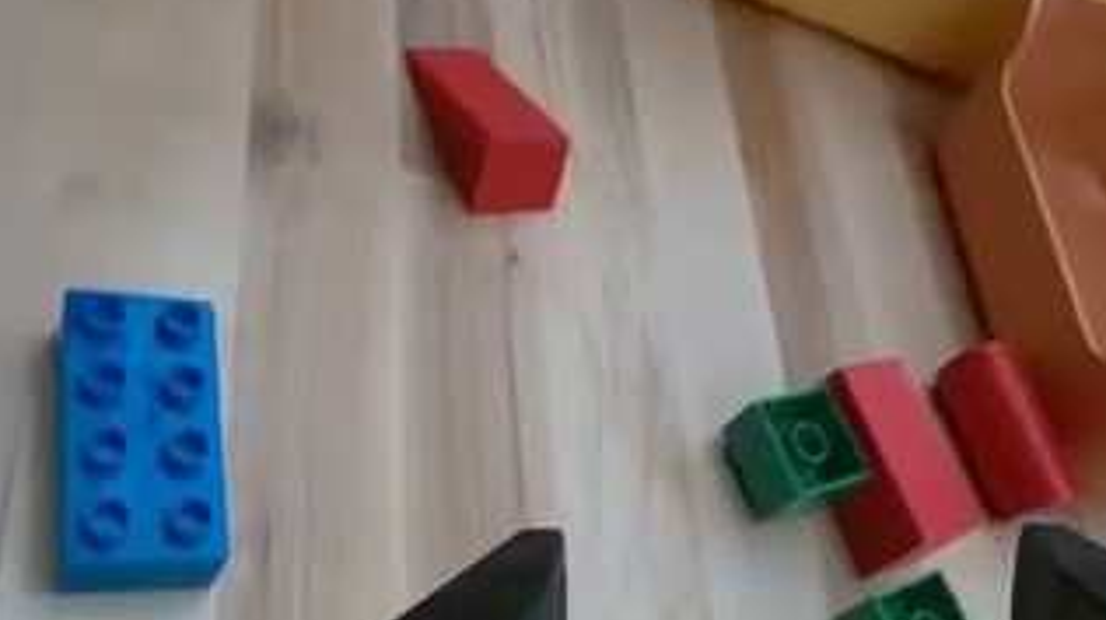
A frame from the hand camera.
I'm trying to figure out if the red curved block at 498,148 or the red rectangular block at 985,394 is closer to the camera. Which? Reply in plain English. Between the red curved block at 498,148 and the red rectangular block at 985,394, the one that comes first in depth is the red curved block.
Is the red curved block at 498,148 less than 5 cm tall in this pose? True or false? true
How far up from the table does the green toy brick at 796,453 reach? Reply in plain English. The green toy brick at 796,453 stands 2.3 cm high.
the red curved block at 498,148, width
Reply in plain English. To fit around the red curved block at 498,148, the fingers should spread 3.3 cm.
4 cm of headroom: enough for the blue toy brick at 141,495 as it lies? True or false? true
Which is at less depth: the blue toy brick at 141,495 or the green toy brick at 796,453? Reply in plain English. Of the blue toy brick at 141,495 and the green toy brick at 796,453, nearest the camera position is the blue toy brick.
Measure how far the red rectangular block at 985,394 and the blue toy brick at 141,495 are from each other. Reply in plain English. The distance separating the red rectangular block at 985,394 and the blue toy brick at 141,495 is roughly 27.5 cm.
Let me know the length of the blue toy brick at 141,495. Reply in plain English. In real life, the blue toy brick at 141,495 is about 6.6 cm long.
